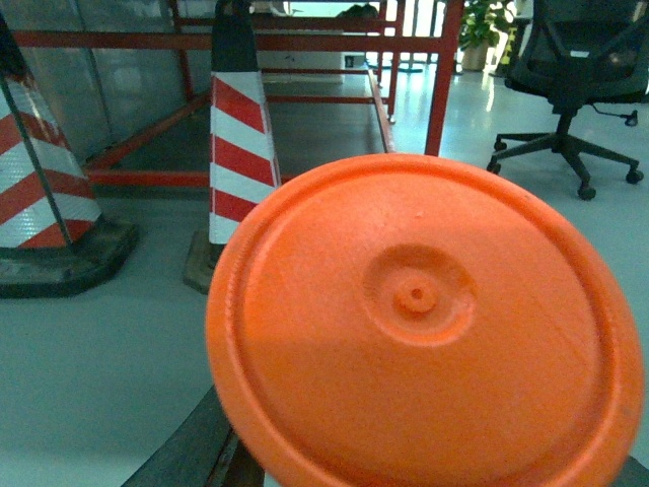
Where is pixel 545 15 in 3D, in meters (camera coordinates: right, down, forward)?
(0.794, -0.892, 1.522)

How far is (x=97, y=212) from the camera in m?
1.166

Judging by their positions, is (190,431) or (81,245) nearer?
(190,431)

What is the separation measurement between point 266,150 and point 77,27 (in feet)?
3.911

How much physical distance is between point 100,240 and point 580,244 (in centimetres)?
127.8

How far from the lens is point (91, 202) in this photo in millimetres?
1142

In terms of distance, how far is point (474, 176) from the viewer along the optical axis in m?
0.068

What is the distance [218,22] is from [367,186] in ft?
3.294

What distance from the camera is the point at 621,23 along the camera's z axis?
4.655 ft

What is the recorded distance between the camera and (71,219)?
1053mm

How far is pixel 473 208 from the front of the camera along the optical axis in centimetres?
6.8

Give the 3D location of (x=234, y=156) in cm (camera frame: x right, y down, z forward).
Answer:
(-23.6, -23.3, 98.5)

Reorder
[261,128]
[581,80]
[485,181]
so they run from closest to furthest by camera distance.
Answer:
1. [485,181]
2. [261,128]
3. [581,80]

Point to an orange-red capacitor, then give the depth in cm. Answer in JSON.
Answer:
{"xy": [426, 325], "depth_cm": 7.0}

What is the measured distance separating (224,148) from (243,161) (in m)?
0.054

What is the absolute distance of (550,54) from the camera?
155.0 centimetres

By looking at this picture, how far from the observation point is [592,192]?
5.234 ft
